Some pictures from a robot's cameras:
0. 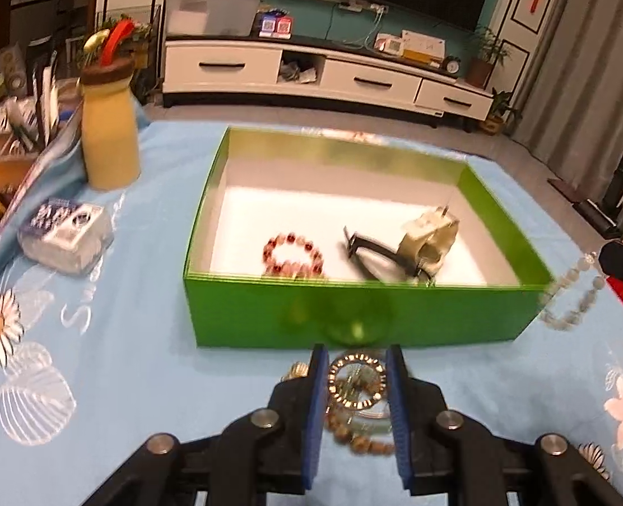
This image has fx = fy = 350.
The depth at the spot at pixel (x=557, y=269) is 0.373m.
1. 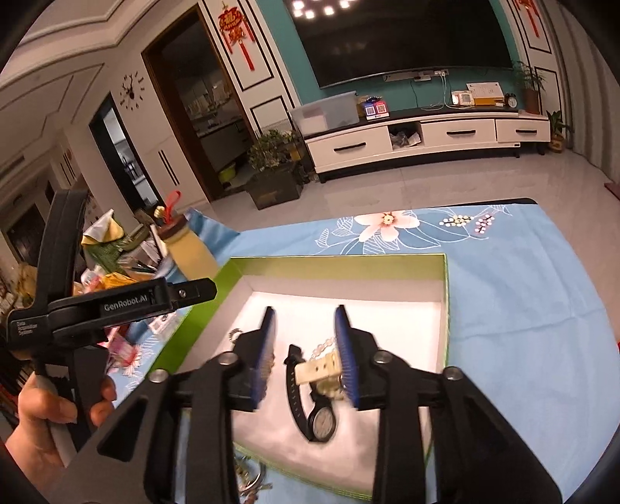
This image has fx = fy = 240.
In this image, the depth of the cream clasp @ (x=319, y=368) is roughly 0.174m.
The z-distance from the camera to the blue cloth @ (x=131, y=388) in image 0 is 0.193m.
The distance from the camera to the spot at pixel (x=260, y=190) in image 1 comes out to 1.780m.
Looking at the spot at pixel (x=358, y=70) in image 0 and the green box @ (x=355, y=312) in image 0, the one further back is the spot at pixel (x=358, y=70) in image 0.
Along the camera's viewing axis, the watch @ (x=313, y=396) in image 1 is 0.182m out.
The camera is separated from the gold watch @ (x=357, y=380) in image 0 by 0.218m.
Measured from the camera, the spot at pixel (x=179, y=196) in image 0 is 0.351m away.
